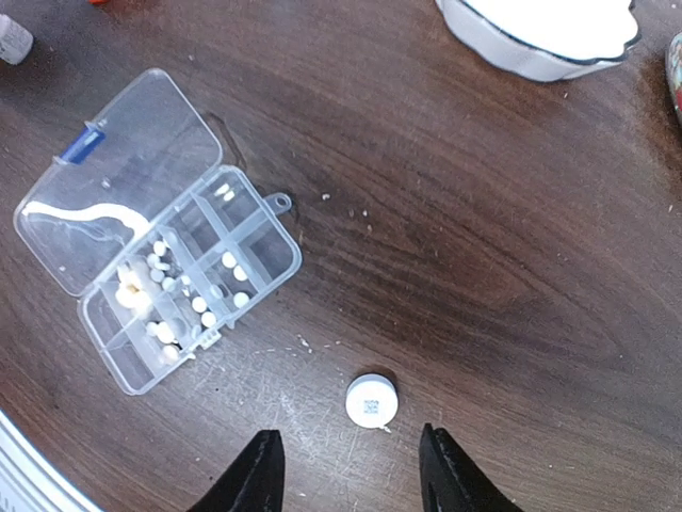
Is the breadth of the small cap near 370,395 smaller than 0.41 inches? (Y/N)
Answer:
N.
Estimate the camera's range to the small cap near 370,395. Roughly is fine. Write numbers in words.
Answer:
Seven inches.
